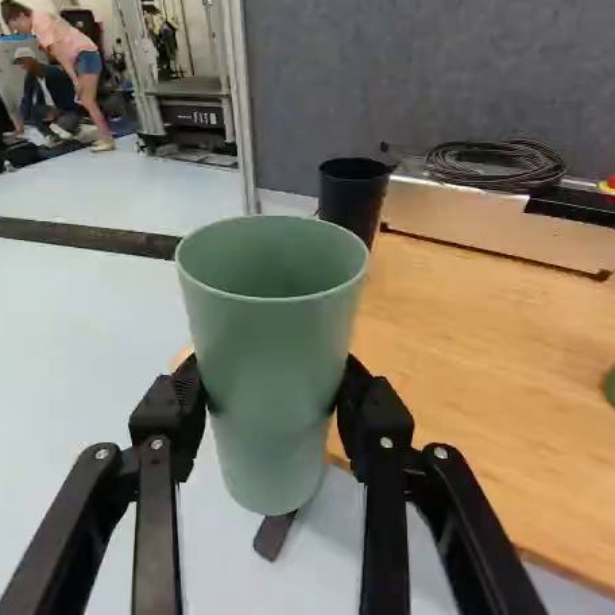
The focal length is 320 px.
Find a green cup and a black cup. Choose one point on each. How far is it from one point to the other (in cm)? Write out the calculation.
Green cup: at (273, 371), depth: about 11.9 cm
Black cup: at (351, 205), depth: about 39.2 cm
Difference in the image plane: about 17.4 cm
Depth difference = 39.2 - 11.9 = 27.3 cm
Distance = sqrt(difference in the image plane^2 + depth difference^2) = sqrt(17.4^2 + 27.3^2) = 32.4 cm
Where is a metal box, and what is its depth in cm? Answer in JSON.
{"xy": [476, 224], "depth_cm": 51.4}
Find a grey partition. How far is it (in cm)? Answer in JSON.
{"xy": [438, 74], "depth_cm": 58.9}
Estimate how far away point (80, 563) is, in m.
0.094
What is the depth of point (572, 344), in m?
0.382
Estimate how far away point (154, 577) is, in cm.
8.2
